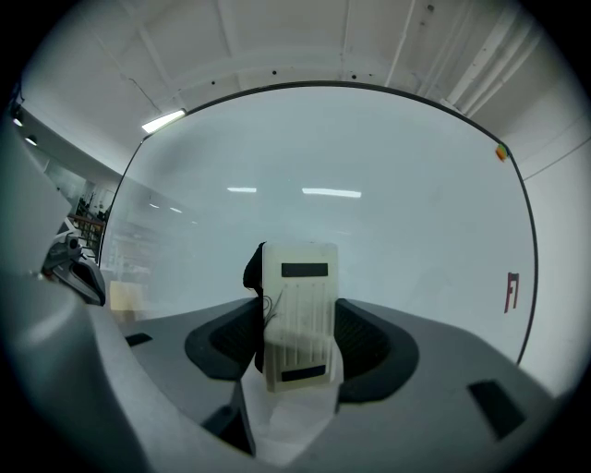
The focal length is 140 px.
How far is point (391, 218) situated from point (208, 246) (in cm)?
20.2

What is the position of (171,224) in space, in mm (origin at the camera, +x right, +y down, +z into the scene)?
(-189, -11, 169)

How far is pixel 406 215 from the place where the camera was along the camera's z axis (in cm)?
12.0

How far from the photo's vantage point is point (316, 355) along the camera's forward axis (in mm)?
75

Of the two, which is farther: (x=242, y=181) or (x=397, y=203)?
(x=242, y=181)

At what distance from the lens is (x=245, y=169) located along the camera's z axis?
0.541ft

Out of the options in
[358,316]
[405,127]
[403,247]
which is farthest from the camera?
[405,127]

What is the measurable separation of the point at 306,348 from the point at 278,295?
4.2 centimetres

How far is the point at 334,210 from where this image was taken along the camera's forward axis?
0.438ft

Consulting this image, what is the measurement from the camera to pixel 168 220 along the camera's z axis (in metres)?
0.17

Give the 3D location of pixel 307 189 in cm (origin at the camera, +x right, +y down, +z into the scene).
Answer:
(1.2, -4.4, 14.3)

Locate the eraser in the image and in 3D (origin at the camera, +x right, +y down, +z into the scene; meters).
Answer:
(300, 287), at (0.003, 0.037, 0.089)

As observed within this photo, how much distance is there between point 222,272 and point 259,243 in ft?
0.18

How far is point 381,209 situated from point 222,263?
0.18 meters

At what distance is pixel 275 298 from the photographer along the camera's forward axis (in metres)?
0.09

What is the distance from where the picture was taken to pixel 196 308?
0.13 m

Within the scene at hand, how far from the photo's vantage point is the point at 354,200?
0.13m

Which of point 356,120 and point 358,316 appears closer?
point 358,316
